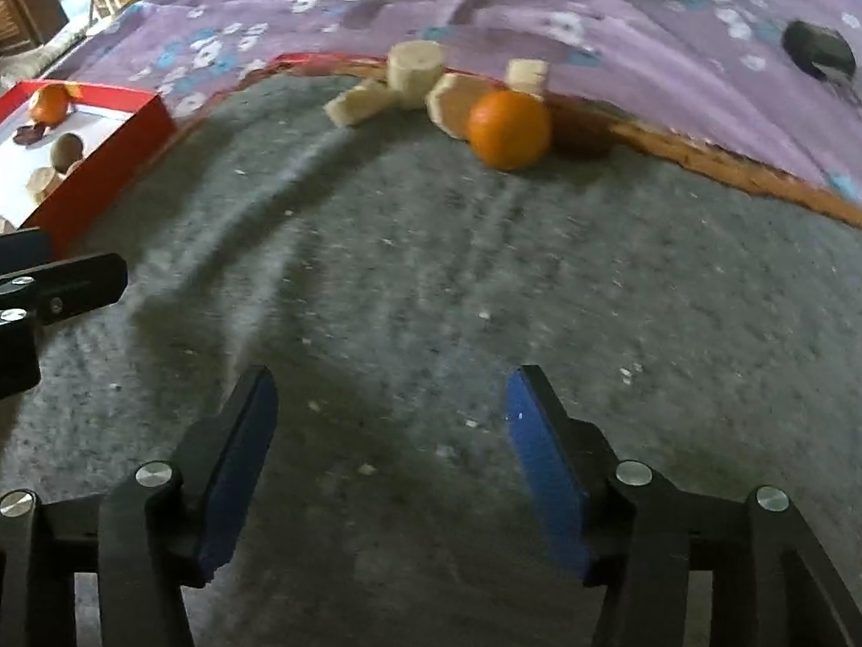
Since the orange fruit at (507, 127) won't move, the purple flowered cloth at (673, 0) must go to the left in the image to meet it.
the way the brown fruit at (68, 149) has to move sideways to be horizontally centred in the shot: right.
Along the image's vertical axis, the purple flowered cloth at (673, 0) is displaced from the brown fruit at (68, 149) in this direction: up.
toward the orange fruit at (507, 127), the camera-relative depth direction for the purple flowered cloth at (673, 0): closer
